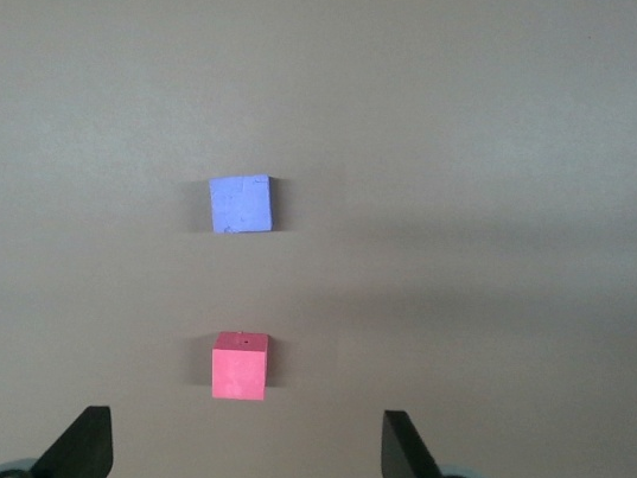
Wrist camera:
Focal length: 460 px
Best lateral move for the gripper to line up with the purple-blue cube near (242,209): left.
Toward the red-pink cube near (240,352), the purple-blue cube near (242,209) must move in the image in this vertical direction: down.
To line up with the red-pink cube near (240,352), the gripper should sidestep left.
